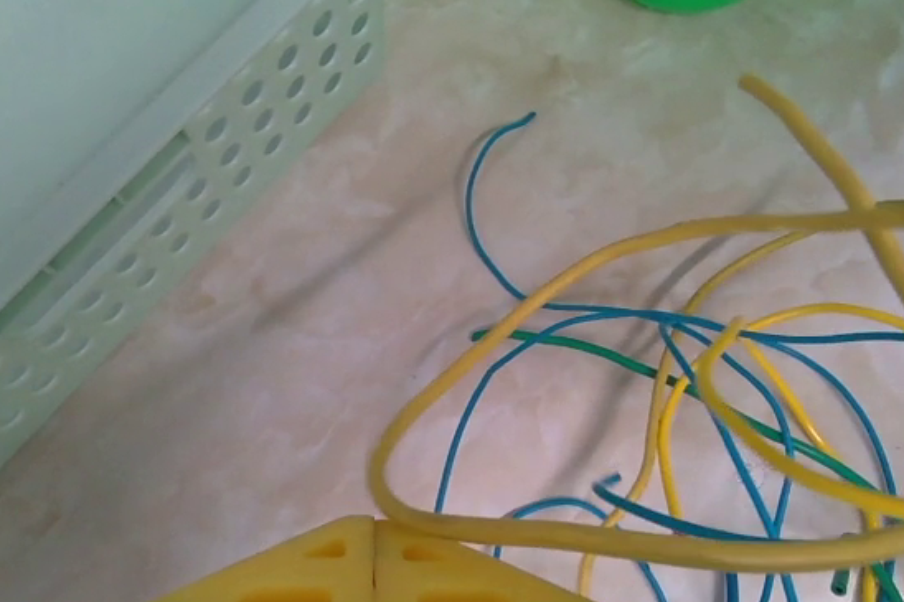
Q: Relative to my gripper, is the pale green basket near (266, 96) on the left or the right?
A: left
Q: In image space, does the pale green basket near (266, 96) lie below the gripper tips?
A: no
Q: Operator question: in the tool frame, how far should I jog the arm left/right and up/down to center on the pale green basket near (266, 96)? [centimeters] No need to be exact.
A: left by 3; up by 5
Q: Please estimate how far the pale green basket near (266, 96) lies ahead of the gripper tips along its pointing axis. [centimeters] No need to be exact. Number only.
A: 13
